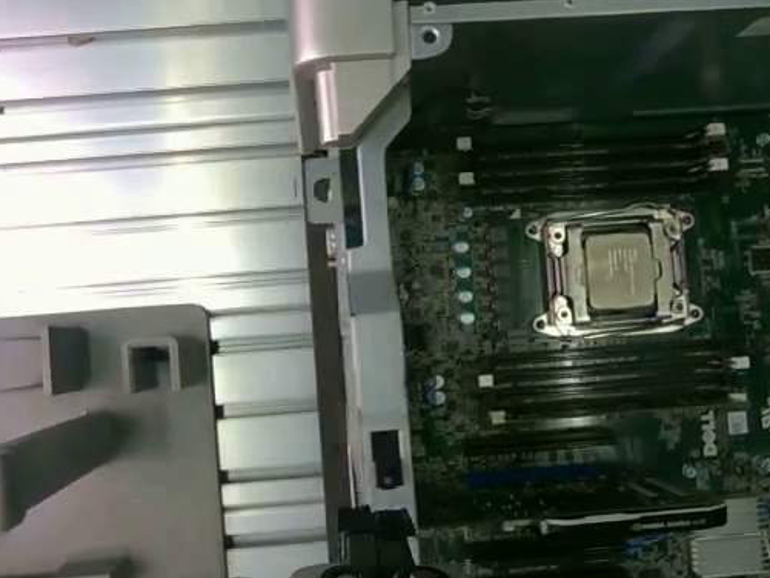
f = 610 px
Is the breadth of the square CPU socket at (x=620, y=263) smaller than 8 cm? Yes or no?
=> yes
camera to the square CPU socket at (x=620, y=263) distance pls
Round it.
=> 35 cm
